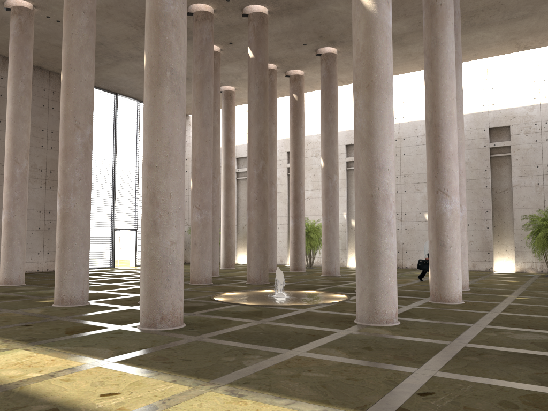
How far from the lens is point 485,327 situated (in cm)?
872

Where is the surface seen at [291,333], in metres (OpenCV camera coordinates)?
(0.30, 2.21, 8.23)

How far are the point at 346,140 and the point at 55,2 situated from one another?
17.1m

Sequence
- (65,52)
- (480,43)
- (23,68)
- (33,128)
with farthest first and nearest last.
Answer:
(33,128) > (480,43) > (23,68) > (65,52)

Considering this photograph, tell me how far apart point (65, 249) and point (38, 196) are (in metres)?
14.3

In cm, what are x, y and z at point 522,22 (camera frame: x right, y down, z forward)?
(1018, -751, 1943)

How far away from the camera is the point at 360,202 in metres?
9.28

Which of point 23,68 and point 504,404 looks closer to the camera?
point 504,404

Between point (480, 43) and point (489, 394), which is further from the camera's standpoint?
point (480, 43)

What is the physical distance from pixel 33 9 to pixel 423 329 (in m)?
18.0

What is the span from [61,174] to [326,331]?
305 inches

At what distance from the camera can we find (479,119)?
2473cm

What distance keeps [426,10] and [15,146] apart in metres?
14.5

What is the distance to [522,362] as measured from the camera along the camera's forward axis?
6267 mm

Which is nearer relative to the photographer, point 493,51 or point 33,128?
point 493,51

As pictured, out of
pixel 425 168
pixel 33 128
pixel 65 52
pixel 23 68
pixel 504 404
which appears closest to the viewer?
pixel 504 404

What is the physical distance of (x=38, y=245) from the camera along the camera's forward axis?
78.7 feet

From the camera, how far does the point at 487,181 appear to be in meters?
24.3

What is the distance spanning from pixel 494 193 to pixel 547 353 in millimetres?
19245

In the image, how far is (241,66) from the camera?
24.4 m

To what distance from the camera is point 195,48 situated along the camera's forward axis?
59.0ft

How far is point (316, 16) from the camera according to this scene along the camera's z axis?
1894 centimetres

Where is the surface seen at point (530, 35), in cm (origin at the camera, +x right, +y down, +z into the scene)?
(1114, -742, 2065)
